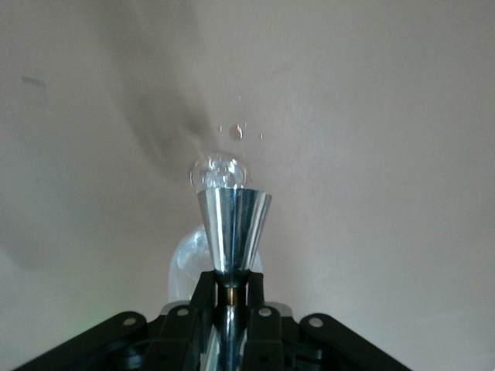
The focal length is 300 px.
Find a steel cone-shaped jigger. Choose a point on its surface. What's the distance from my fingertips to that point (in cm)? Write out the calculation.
Where the fingertips would meet: pixel (231, 302), depth ≈ 16.4 cm
Steel cone-shaped jigger: pixel (234, 212), depth ≈ 14.4 cm
Forward = object depth - fingertip depth = 14.4 - 16.4 = -2.0 cm
Right of the fingertips ≈ 0.3 cm
Down from the fingertips ≈ -5.1 cm
Straight-line distance = √(forward² + right² + down²) = √((-2.0)² + 0.3² + (-5.1)²) = 5.5 cm
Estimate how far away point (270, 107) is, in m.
0.314
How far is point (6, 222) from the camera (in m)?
0.379
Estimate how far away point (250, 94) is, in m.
0.304
